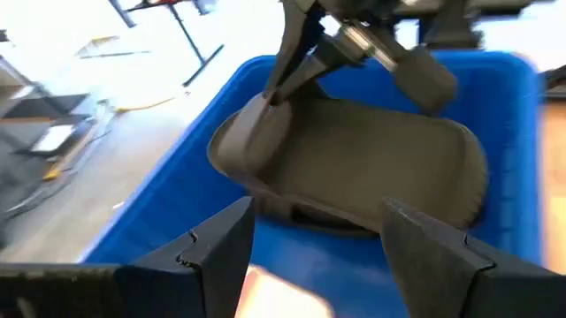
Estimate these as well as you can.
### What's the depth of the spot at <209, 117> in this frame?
19.1in

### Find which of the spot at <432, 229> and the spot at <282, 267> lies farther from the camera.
The spot at <282, 267>

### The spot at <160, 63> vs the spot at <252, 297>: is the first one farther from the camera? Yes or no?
Yes

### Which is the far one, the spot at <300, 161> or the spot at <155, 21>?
The spot at <155, 21>

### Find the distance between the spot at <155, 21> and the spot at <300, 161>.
181.2in

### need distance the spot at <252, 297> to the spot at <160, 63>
135.9in

